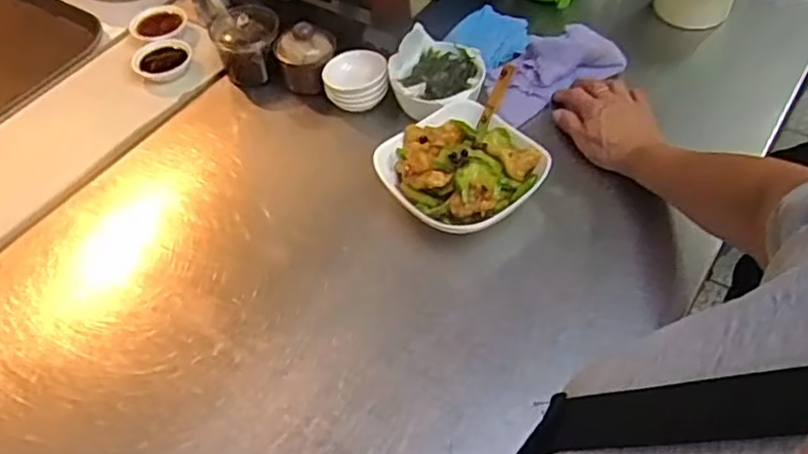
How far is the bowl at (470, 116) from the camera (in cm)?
70.7
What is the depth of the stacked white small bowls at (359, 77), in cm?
81.0
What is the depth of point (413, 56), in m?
0.76
